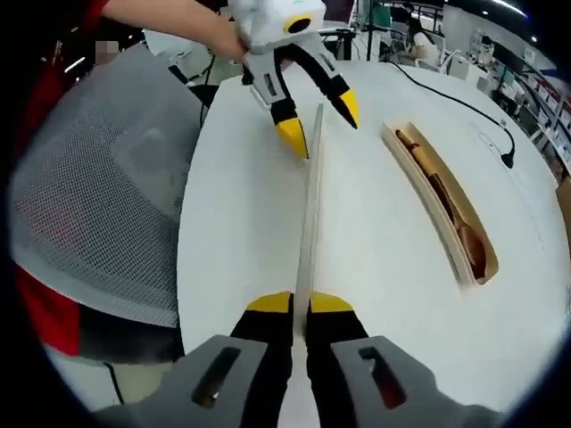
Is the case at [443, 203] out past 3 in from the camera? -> yes
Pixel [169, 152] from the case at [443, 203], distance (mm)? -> 420 mm
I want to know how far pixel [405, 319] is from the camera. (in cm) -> About 12.5 cm from the camera.
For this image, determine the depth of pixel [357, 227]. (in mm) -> Somewhere near 181 mm.
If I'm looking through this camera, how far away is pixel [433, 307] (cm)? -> Maybe 12.3 cm.
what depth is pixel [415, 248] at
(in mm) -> The depth is 158 mm.
